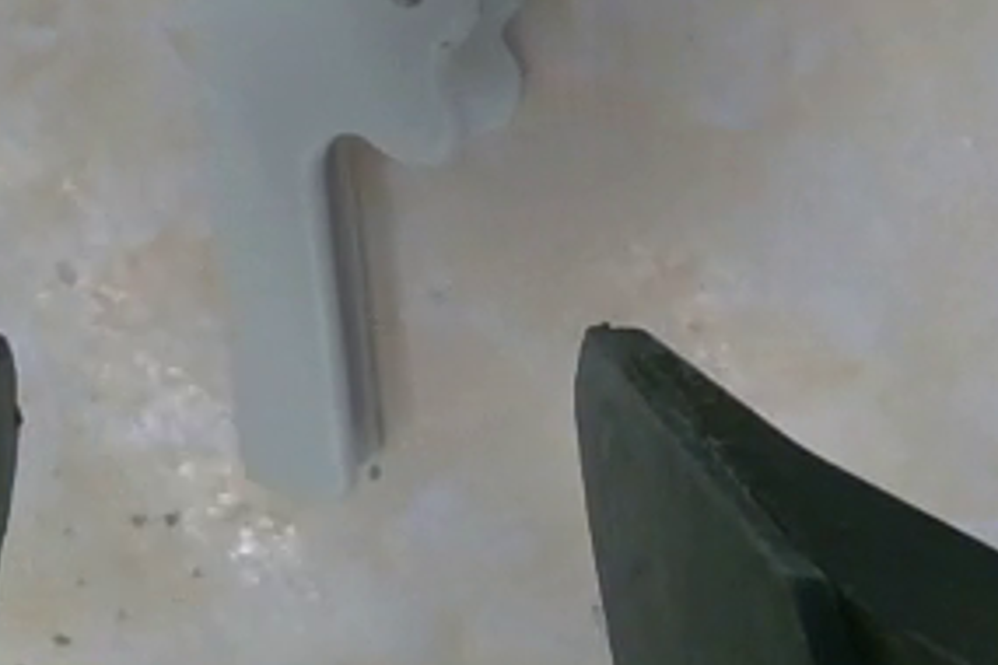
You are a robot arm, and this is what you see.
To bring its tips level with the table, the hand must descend 6.2 cm.
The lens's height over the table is 19.4 cm.
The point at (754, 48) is 0.0 cm above the table.
